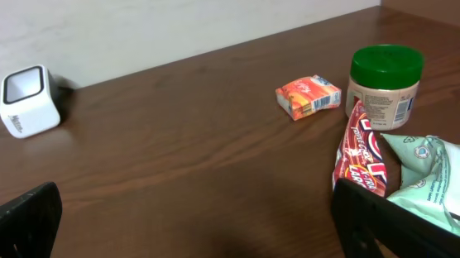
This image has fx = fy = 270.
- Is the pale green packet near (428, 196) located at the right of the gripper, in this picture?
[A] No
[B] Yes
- [B] Yes
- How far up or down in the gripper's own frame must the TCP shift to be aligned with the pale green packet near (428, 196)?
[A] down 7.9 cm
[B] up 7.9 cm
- [A] down 7.9 cm
